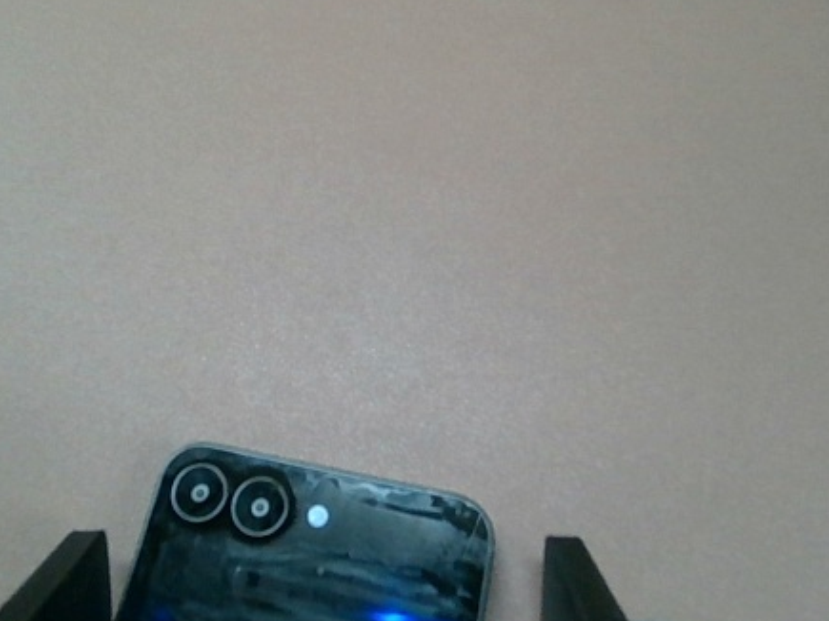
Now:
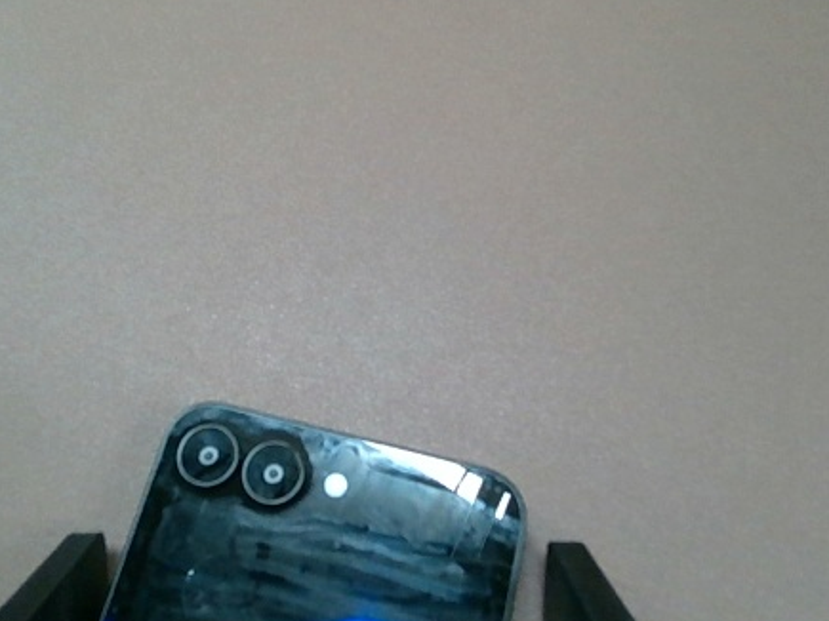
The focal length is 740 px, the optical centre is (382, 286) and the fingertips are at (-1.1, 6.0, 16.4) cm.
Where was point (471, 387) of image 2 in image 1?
[448, 413]
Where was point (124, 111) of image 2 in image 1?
[122, 129]
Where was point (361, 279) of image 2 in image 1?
[339, 315]
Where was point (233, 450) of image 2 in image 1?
[222, 487]
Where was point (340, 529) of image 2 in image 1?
[323, 557]
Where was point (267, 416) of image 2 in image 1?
[254, 453]
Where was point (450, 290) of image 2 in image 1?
[425, 322]
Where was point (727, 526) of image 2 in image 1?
[713, 524]
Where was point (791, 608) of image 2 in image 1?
[776, 603]
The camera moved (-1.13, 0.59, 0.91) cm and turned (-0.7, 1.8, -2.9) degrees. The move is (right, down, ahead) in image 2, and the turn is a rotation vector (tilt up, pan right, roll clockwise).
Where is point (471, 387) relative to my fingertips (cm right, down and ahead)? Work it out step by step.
In image 1: (448, 413)
Lens distortion: small
With the camera's turn undone = (448, 413) rotated by (0.7, -1.8, 2.9) degrees = (418, 406)
Parallax in x = 418 - 471 = -53 px
Pixels from centre = 418 - 382 = 36 px
Depth = (focal length × move right - pixels from centre × move ahead) / parallax = (740 × (-1.13) - 36 × 0.91) / (-53) = (-836.2 - 32.76) / (-53) = -868.96 / (-53) = 16.4 cm
Right of the camera = (x - centre x) × depth / focal length = (471 - 382) × 16.4 / 740 = 2.0 cm
Down from the camera = (y - centre y) × depth / focal length = (387 - 286) × 16.4 / 740 = 2.2 cm
From the fingertips = (right, down, depth) - fingertips = (2.0, 2.2, 16.4) - (-1.1, 6.0, 16.4) = (3.1, -3.8, 0.0) cm
Between the fingers? no
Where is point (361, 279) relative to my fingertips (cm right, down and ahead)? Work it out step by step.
In image 1: (339, 315)
Lens distortion: small
With the camera's turn undone = (339, 315) rotated by (0.7, -1.8, 2.9) degrees = (314, 303)
Parallax in x = 314 - 361 = -47 px
Pixels from centre = 314 - 382 = -68 px
Depth = (focal length × move right - pixels from centre × move ahead) / parallax = (740 × (-1.13) - (-68) × 0.91) / (-47) = (-836.2 - (-61.88)) / (-47) = -774.32 / (-47) = 16.5 cm
Right of the camera = (x - centre x) × depth / focal length = (361 - 382) × 16.5 / 740 = -0.5 cm
Down from the camera = (y - centre y) × depth / focal length = (279 - 286) × 16.5 / 740 = -0.2 cm
From the fingertips = (right, down, depth) - fingertips = (-0.5, -0.2, 16.5) - (-1.1, 6.0, 16.4) = (0.6, -6.2, 0.1) cm
Between the fingers? no
